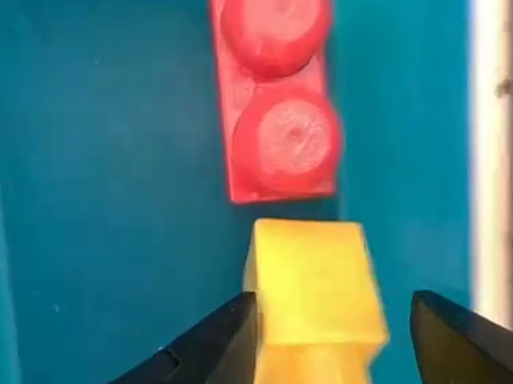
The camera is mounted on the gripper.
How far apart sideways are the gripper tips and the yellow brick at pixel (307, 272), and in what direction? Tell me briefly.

My estimate is 0.6 centimetres left.

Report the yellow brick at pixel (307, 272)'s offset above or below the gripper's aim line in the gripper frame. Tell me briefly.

Go 0.7 centimetres up.

